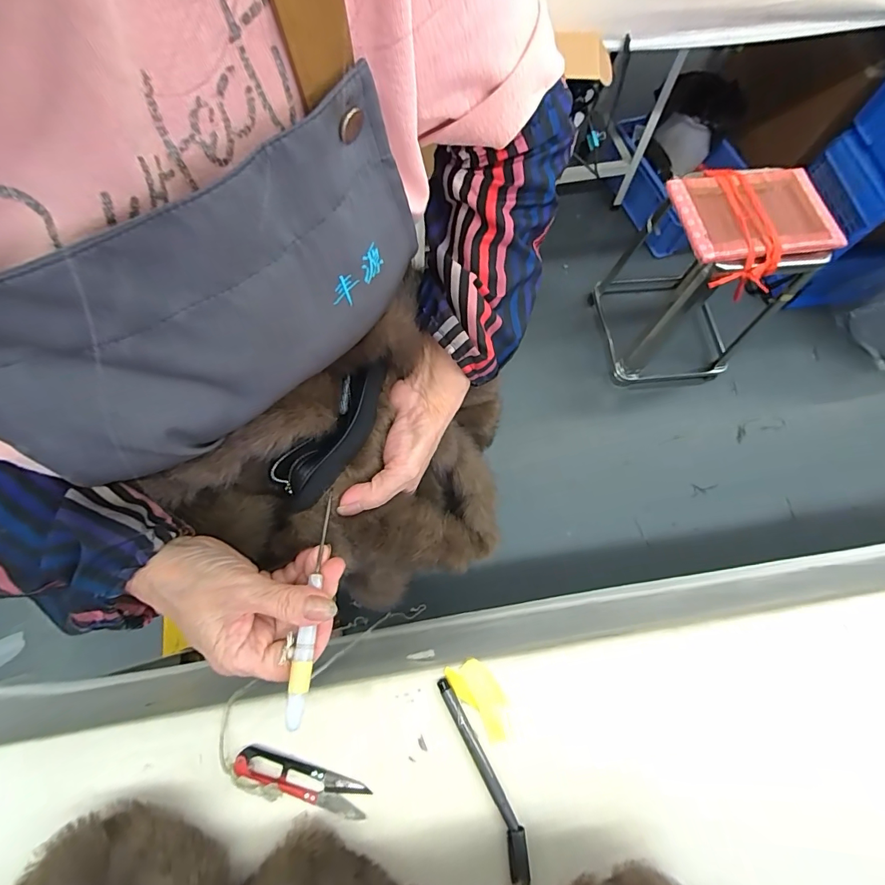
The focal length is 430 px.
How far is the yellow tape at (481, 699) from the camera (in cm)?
35.8
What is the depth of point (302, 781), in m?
0.33
